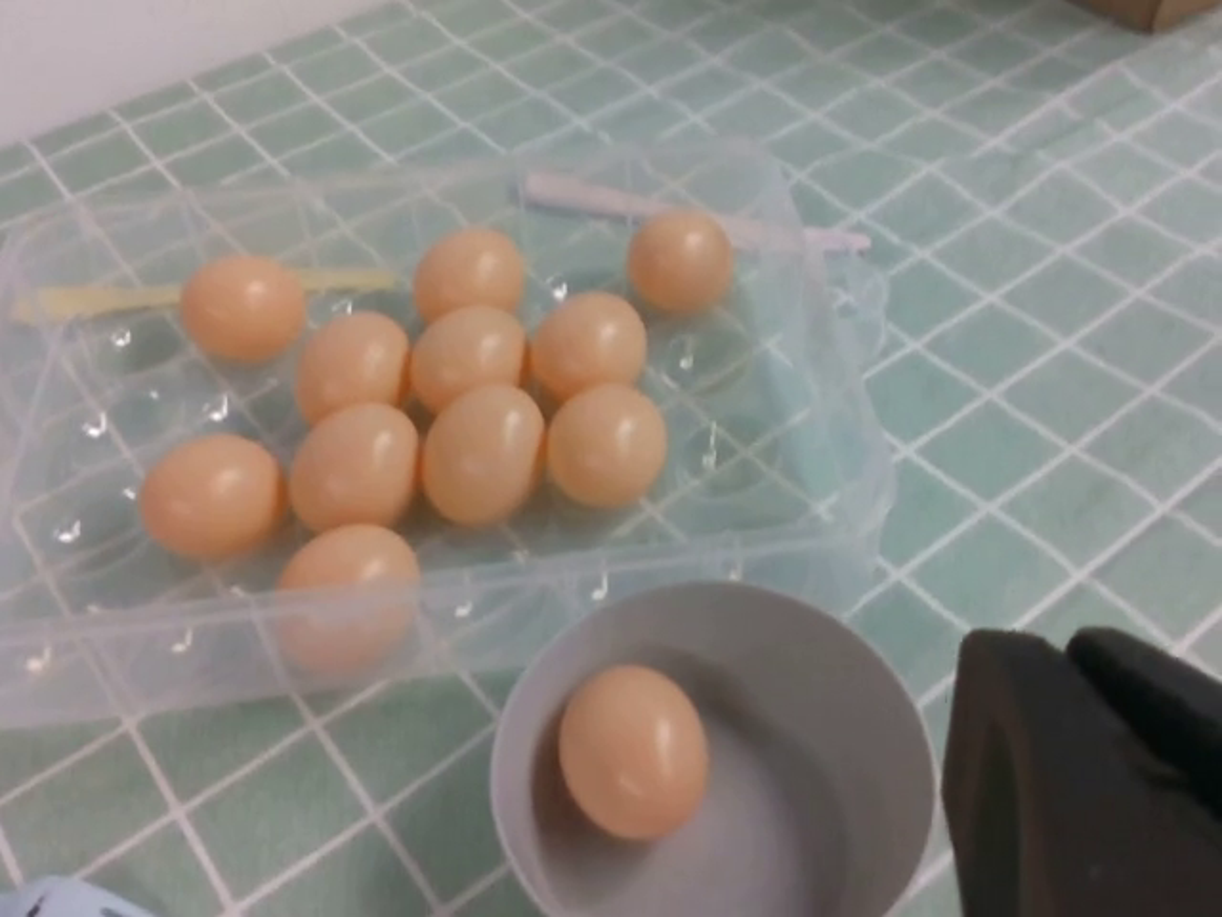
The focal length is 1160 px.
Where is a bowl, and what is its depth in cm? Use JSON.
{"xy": [812, 822], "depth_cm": 34.1}
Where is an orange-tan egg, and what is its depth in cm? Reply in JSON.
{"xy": [680, 256], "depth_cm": 47.0}
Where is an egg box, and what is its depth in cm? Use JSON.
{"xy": [774, 488], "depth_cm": 43.7}
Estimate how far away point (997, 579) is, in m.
0.402
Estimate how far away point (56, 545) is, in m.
0.431
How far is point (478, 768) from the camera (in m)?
0.364
